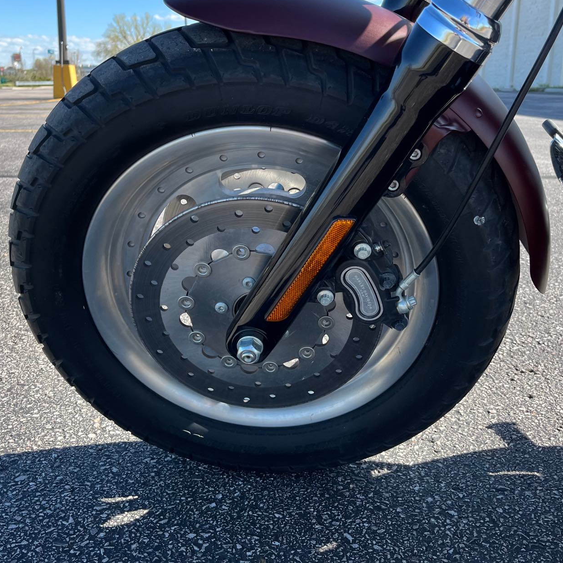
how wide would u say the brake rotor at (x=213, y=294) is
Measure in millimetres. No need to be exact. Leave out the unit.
300

